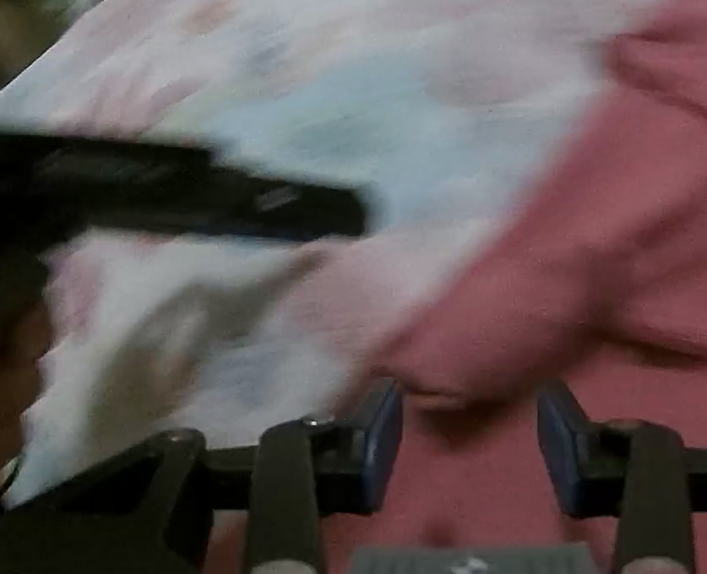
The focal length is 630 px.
Question: How much farther off is point <135, 261> than point <276, 390> in millimetres? Digits only.
Answer: 119

Question: Work out how far point <138, 87> is from the camera's viewpoint. [millimetres] Digits only.
Answer: 618

Question: Depth estimate for point <449, 360>, please. [millimetres] Digits only.
Answer: 233

Question: From where the camera sits, does point <187, 110> lie nearer than point <554, 136>? Write 1 for yes and 0 for no.
Answer: 0

